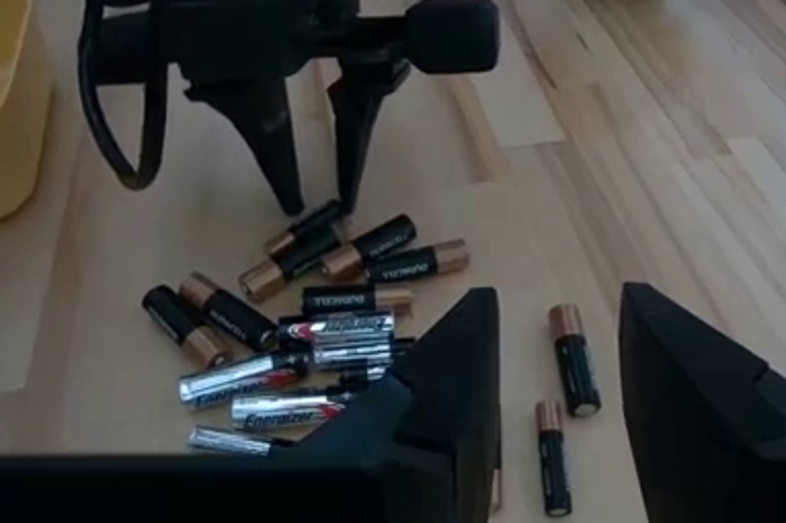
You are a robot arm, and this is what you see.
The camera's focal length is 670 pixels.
**Is the gripper's right side, from the camera's view, the side facing the black-and-copper battery at <390, 236>?**
no

**If the gripper drifted off the Duracell battery at <177, 318> and ended up over the copper-topped battery at <327, 216>, which way did it drift, left or right?**
right

